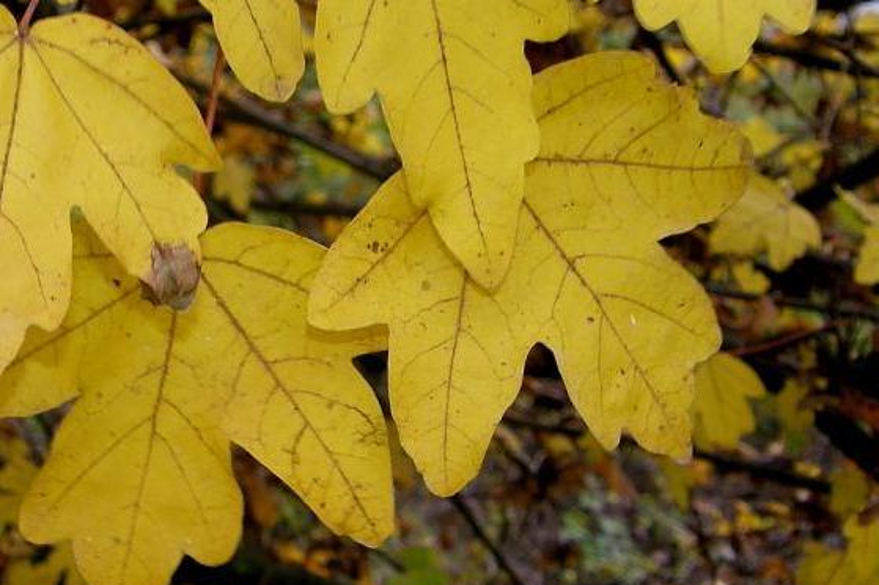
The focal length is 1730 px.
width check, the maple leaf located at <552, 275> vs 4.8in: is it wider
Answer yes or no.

No

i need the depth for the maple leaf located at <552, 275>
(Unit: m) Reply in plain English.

The depth of the maple leaf located at <552, 275> is 0.28m.

